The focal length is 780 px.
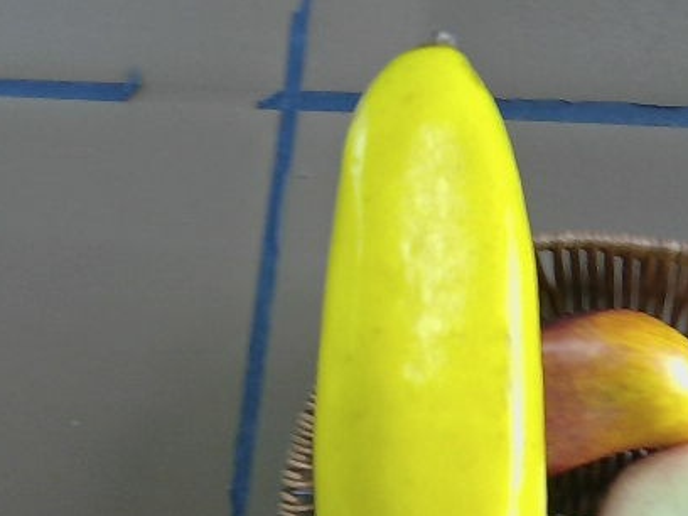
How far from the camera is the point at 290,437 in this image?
0.369 m

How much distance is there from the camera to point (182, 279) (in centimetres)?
39.5

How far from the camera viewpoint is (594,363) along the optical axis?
278 millimetres

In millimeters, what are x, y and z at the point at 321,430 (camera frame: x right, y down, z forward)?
(-4, 32, 146)

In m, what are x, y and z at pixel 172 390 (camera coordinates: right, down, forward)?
(-0.085, 0.066, 0.389)

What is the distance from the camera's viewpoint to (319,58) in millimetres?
387

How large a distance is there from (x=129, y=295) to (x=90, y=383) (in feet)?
0.162

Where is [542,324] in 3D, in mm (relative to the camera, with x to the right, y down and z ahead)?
(76, 25, 296)

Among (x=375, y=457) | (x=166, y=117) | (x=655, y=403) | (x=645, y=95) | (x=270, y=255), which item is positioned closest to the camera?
(x=375, y=457)

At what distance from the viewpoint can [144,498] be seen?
387 millimetres

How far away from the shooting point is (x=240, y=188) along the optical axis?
391mm

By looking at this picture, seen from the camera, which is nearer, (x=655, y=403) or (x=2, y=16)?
(x=655, y=403)

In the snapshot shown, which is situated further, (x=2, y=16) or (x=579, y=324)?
(x=2, y=16)

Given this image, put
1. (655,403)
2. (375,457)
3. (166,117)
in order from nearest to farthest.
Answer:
1. (375,457)
2. (655,403)
3. (166,117)

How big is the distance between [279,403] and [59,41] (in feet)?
0.767

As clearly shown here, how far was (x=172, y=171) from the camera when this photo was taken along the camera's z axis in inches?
15.87

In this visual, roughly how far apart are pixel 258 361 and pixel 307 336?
2.8 cm

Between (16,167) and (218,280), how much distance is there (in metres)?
0.138

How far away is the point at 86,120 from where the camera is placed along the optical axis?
421 millimetres

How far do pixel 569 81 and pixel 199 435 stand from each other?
242mm

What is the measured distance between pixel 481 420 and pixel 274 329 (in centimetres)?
25.2

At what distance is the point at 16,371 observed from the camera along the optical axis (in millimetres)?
417

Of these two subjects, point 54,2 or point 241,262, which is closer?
point 241,262
